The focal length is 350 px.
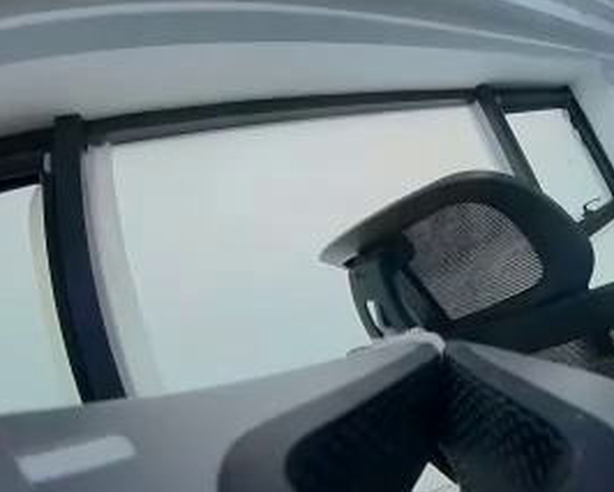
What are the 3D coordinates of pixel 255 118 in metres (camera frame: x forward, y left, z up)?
(1.166, 0.189, 0.414)

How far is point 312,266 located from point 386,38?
78.3cm

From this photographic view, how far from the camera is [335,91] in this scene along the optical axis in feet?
4.000

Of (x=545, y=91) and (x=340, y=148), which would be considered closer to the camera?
(x=340, y=148)

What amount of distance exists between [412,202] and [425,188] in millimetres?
19

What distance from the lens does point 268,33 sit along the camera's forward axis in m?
0.894

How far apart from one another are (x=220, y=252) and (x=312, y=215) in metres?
0.306

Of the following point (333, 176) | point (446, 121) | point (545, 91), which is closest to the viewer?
point (333, 176)

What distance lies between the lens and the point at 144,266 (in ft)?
3.354

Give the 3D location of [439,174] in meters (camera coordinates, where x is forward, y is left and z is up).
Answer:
(1.325, -0.529, 0.286)

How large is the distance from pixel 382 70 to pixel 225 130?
587 millimetres

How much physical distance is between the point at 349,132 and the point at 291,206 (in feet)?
1.239

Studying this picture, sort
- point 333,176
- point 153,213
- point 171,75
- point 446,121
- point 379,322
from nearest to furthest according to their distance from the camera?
point 379,322, point 171,75, point 153,213, point 333,176, point 446,121

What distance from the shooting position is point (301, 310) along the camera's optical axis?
1.083 meters

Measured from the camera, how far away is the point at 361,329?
3.604 ft

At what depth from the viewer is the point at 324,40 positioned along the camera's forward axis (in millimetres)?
933

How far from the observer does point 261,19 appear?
905 mm

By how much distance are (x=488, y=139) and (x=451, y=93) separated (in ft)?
0.959

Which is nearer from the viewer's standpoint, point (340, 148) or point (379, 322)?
point (379, 322)

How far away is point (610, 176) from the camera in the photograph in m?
1.546

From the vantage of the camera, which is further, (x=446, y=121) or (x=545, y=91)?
(x=545, y=91)

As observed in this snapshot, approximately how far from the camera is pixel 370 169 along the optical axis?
49.49 inches

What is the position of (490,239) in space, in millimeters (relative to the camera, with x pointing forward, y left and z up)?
(295, -168, 2)
